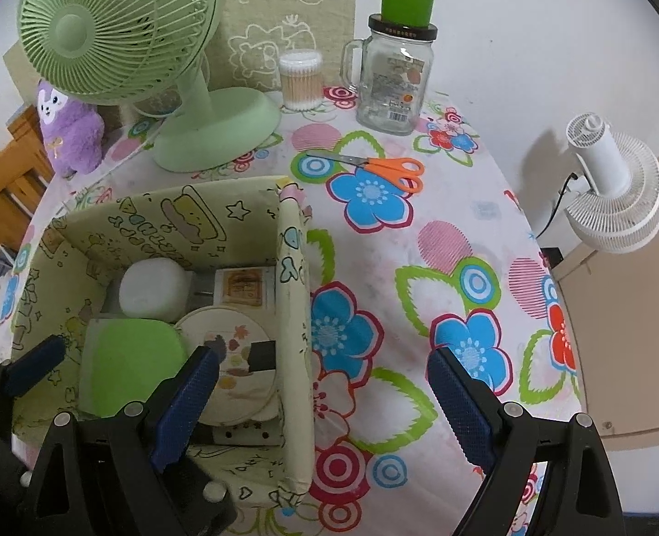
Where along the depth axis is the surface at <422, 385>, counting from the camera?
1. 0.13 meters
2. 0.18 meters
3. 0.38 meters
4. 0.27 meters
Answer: 2.
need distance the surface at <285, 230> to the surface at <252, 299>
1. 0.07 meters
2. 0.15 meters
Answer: 1.
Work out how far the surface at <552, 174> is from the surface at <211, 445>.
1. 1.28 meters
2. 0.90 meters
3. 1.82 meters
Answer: 2.
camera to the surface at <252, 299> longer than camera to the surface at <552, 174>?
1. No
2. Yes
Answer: 1.
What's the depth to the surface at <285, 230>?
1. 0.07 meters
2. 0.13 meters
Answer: 2.
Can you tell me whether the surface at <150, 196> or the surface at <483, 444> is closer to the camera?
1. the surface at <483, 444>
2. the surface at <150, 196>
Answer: 1.
